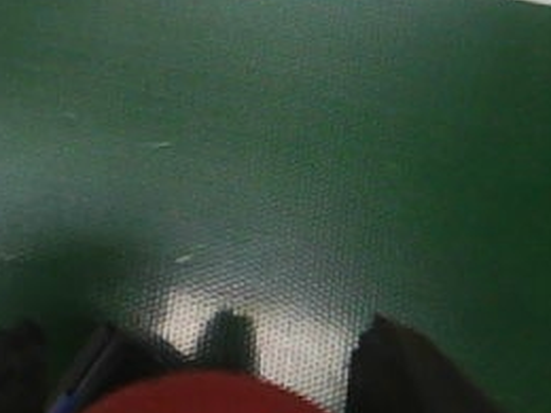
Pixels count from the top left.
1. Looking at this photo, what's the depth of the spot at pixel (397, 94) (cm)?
18.6 centimetres
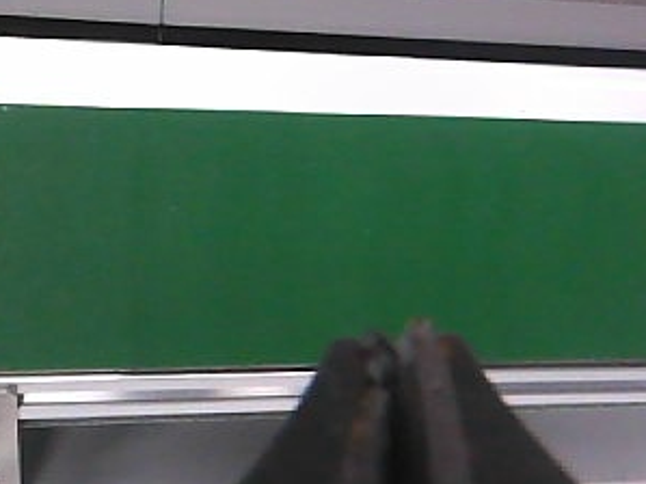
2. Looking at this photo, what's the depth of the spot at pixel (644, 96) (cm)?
64.6 centimetres
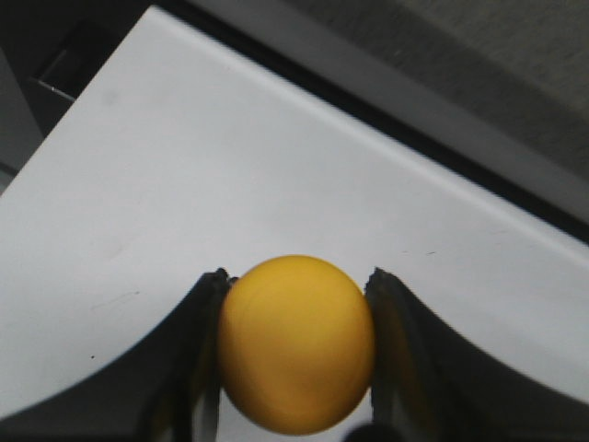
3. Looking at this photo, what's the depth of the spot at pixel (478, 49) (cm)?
24.8 centimetres
